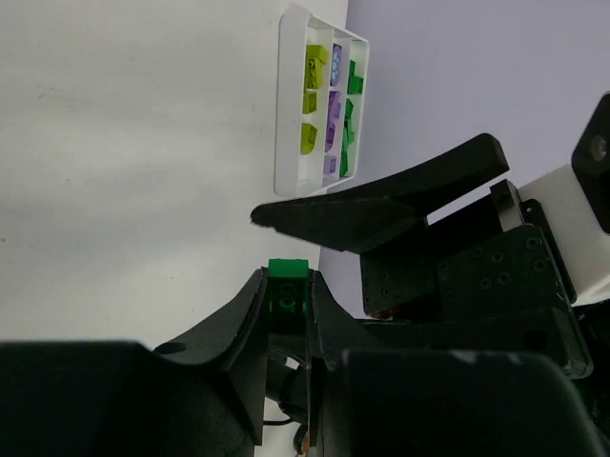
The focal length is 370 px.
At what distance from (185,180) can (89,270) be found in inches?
5.50

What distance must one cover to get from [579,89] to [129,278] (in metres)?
0.722

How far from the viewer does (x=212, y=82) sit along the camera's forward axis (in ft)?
1.392

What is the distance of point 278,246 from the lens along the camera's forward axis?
0.655 metres

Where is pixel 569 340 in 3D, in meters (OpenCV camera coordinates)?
(0.087, 0.036, 0.121)

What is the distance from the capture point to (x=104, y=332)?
367 mm

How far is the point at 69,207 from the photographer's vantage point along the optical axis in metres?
0.308

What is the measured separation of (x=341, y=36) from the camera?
64.6 centimetres

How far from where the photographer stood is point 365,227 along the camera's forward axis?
19.9 cm

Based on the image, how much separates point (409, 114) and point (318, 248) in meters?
0.332

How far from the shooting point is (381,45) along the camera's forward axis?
72.2 cm

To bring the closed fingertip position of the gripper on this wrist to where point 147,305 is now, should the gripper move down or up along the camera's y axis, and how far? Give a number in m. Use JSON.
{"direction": "down", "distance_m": 0.064}

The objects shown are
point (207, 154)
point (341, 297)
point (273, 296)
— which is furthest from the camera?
point (341, 297)

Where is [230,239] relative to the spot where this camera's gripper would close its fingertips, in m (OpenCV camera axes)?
(-0.097, -0.006, 0.373)

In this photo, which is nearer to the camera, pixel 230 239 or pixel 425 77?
pixel 230 239

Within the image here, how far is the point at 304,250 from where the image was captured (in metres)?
0.758

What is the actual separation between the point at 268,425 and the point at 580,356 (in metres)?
0.736

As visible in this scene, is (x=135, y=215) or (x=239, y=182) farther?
(x=239, y=182)

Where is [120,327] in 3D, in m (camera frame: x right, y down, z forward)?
(-0.190, 0.100, 0.383)

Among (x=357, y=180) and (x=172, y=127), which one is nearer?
(x=172, y=127)

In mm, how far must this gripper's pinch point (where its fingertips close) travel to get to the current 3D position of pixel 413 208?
76

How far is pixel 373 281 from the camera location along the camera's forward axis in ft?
0.697

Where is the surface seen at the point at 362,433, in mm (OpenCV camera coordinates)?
(5, 19, 34)

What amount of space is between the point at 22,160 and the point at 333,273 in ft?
2.280

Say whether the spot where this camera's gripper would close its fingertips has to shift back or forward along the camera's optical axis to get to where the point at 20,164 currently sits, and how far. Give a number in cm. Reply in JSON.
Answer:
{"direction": "forward", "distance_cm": 12.0}

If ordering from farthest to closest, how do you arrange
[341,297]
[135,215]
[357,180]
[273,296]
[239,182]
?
[341,297], [357,180], [239,182], [135,215], [273,296]

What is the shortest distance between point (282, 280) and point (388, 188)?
2.97 inches
